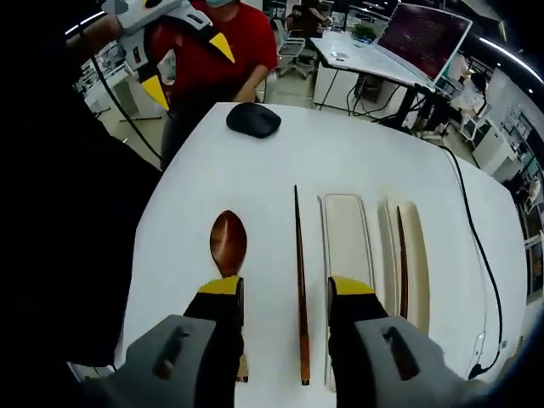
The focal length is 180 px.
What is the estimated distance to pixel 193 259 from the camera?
172 mm

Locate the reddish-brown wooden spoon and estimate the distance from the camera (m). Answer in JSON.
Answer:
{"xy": [228, 246], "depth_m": 0.168}

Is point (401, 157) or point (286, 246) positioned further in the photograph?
point (401, 157)

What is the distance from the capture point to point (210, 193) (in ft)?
0.715

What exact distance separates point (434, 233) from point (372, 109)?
2120 mm

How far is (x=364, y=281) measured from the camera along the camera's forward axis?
0.164m

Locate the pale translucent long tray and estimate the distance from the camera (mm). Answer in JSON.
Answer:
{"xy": [347, 255], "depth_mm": 180}

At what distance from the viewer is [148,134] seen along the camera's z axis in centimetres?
154.0

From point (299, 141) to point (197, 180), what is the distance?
0.542 feet

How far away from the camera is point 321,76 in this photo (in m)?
1.510

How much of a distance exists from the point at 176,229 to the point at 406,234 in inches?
11.27

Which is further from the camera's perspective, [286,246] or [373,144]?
[373,144]

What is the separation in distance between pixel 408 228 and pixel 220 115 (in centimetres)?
37.2

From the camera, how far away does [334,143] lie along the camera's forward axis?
27.7 centimetres

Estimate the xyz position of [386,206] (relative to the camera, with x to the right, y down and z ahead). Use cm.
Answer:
(12.8, 0.9, 19.3)

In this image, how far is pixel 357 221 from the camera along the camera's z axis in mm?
202

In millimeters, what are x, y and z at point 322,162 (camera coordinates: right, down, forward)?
(59, -52, 252)

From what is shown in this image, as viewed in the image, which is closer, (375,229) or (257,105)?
(375,229)

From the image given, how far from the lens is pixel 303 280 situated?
0.166 metres

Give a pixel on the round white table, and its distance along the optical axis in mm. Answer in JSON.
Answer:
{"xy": [280, 170], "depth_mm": 241}
